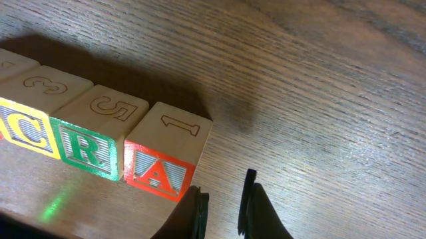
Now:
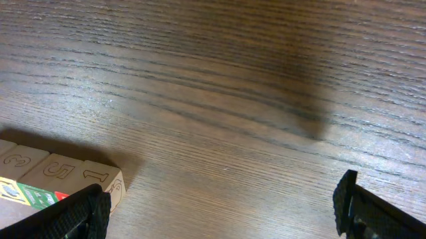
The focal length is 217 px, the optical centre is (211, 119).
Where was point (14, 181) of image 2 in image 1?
[46, 115]
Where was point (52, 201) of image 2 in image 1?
[103, 155]
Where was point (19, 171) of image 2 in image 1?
[51, 102]
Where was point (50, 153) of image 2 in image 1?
[94, 84]
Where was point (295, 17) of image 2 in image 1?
out of view
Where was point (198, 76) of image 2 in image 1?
out of view
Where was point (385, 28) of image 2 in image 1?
out of view
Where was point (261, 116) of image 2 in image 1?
out of view
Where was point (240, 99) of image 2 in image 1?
out of view
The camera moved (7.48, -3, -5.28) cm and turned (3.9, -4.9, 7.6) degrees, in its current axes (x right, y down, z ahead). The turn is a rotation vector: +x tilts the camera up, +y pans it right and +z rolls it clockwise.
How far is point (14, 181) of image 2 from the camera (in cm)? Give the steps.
Same point in image 1: (46, 115)
Lens distortion: small
Without the rotation = (46, 115) rotated by (-3.9, 4.9, -7.6) degrees = (75, 149)
Shift in x = 75 - 14 = 61 px
Pixels from centre = 75 - 211 = -136 px
Depth = (focal length · move right - pixels from centre · move ahead) / shift = (217 · 7.48 - (-136) · (-5.28)) / 61 = (1623.16 - 718.08) / 61 = 905.08 / 61 = 14.8 cm
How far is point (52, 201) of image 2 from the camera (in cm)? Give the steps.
Same point in image 1: (103, 155)
Lens distortion: small
Without the rotation = (103, 155) rotated by (-3.9, 4.9, -7.6) degrees = (130, 181)
Shift in x = 130 - 52 = 78 px
Pixels from centre = 130 - 211 = -81 px
Depth = (focal length · move right - pixels from centre · move ahead) / shift = (217 · 7.48 - (-81) · (-5.28)) / 78 = (1623.16 - 427.68) / 78 = 1195.48 / 78 = 15.3 cm
